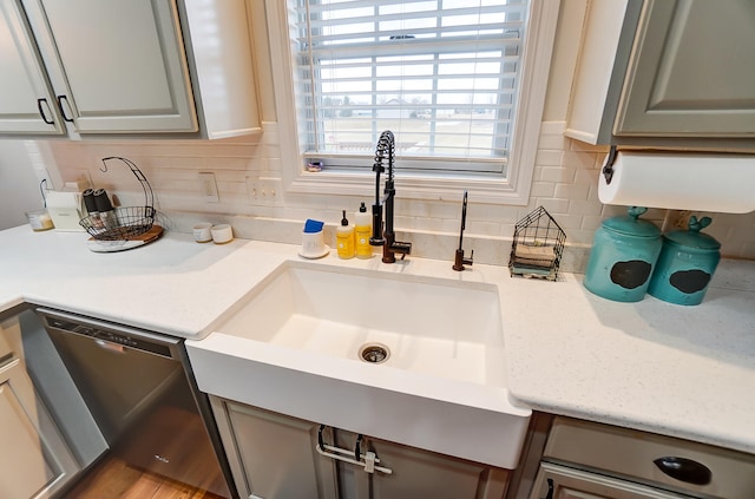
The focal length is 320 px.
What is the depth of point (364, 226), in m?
1.268
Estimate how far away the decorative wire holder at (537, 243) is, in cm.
117.0
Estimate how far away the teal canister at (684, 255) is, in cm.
95.4
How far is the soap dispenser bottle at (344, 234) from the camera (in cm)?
128.9
